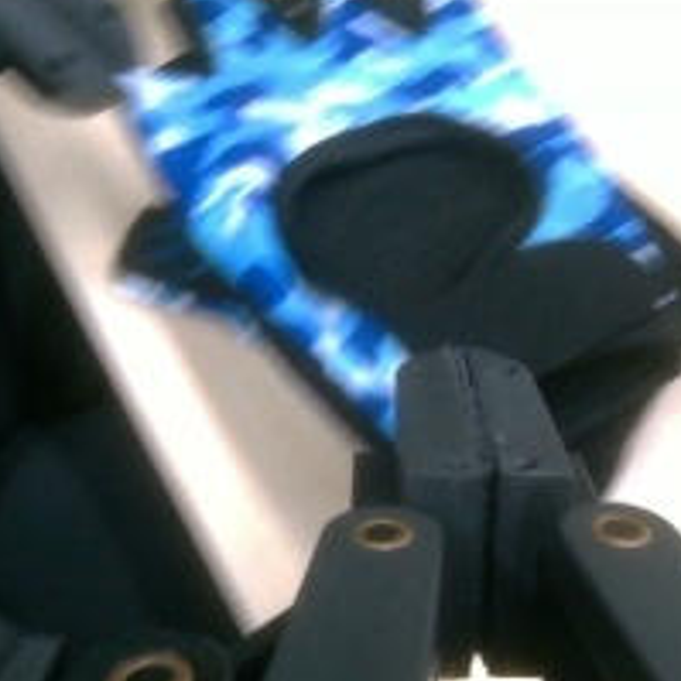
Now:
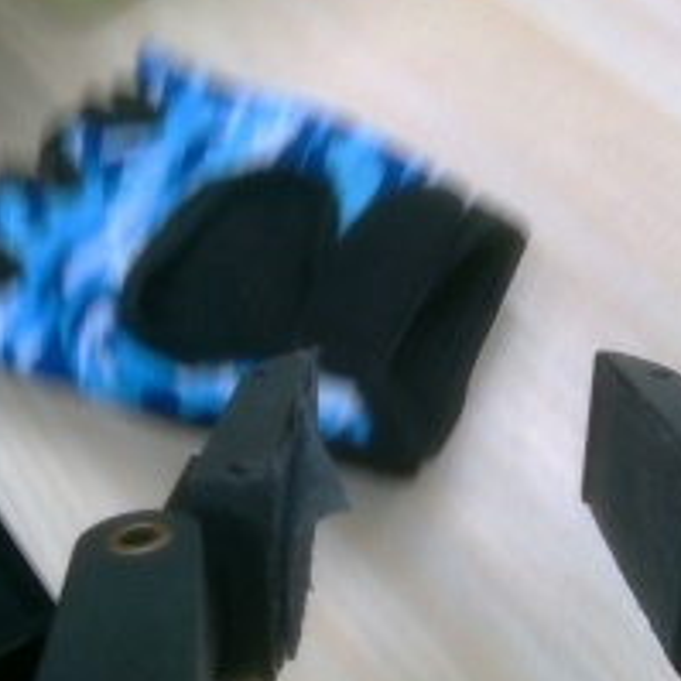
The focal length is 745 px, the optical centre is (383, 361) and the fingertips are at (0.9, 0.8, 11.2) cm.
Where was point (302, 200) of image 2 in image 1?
[505, 189]
